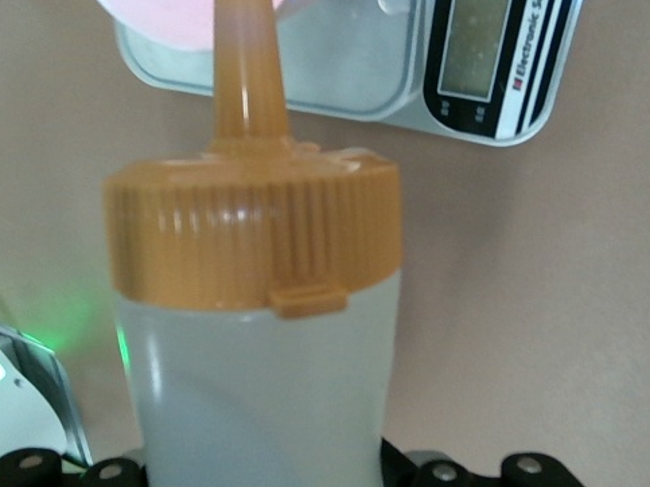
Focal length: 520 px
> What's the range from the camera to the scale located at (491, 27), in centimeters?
Roughly 19.5 cm from the viewpoint.
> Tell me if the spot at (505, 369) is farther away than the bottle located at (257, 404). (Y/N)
Y
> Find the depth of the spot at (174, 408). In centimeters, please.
8.6 cm, roughly.
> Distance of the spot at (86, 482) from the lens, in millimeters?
The spot at (86, 482) sits about 109 mm away.
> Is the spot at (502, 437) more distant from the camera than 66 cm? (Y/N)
N
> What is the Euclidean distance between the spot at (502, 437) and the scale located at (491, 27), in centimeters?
Around 24.1 cm.
